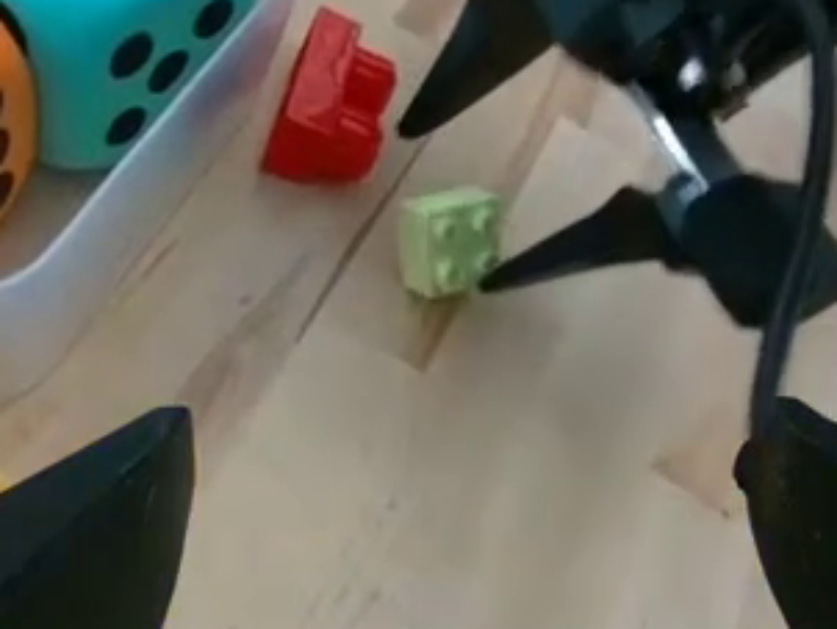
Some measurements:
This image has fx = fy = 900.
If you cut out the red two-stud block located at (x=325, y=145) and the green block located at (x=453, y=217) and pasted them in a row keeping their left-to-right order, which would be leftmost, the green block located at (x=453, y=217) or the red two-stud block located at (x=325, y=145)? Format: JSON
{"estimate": "the red two-stud block"}
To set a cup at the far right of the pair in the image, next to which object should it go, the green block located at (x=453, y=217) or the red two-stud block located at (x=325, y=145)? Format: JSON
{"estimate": "the green block"}
